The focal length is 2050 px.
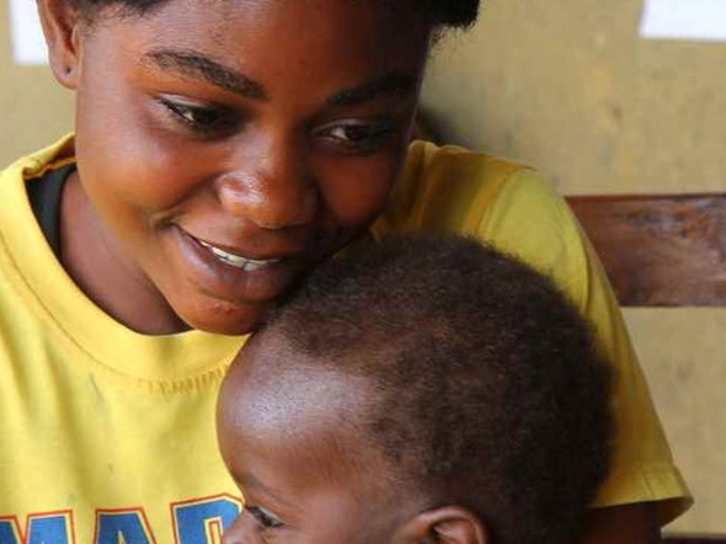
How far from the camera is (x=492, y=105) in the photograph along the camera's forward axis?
2974 millimetres

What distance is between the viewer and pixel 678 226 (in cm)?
190

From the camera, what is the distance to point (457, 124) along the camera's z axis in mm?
3020

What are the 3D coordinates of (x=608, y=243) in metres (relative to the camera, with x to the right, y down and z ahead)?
(0.23, -0.03, 1.94)

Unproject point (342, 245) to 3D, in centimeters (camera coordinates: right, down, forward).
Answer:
(-1, -2, 149)

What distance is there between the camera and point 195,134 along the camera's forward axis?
1372 mm

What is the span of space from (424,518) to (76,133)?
0.38m

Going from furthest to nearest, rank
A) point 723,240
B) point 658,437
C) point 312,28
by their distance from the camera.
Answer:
point 723,240, point 658,437, point 312,28

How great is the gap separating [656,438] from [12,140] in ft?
7.97

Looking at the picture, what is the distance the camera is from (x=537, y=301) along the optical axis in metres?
1.47

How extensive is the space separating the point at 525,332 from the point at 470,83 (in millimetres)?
1586

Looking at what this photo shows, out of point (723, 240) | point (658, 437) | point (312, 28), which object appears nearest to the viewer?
point (312, 28)

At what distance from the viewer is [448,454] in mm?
1434

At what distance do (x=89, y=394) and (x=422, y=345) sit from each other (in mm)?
259

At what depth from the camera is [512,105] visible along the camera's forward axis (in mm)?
2949

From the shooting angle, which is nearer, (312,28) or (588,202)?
(312,28)

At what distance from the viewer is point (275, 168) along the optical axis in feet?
4.47

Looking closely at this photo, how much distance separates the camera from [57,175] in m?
1.63

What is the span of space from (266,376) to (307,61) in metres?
0.25

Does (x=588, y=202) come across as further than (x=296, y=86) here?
Yes

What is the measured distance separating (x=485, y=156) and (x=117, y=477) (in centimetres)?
42

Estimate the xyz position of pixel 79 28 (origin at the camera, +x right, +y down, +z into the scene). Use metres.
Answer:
(-0.20, -0.17, 1.44)
